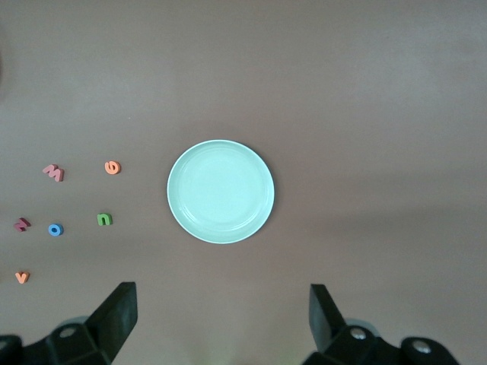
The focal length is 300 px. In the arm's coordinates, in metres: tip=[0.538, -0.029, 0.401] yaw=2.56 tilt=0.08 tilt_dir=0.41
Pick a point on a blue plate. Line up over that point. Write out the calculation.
Blue plate: pixel (221, 185)
Going straight down, the gripper lands at: (247, 176)
Error right in the image: about -0.050 m
Error up in the image: about -0.019 m
Image right, in the arm's axes = (cos(yaw), sin(yaw)) = (cos(2.56), sin(2.56)) = (-0.836, 0.549)
Image up, in the arm's axes = (-sin(yaw), cos(yaw)) = (-0.549, -0.836)
Move = error right * image right + error up * image up = -0.050 * (-0.836, 0.549) + (-0.019) * (-0.549, -0.836) = (0.052, -0.012) m
New position = tip + move = (0.538, -0.029) + (0.052, -0.012) = (0.590, -0.041) m
Length of the move = sqrt(0.052^2 + (-0.012)^2) = 0.053 m
Lined up before moving (within 0.02 m)? 0.053 >= 0.02, so no
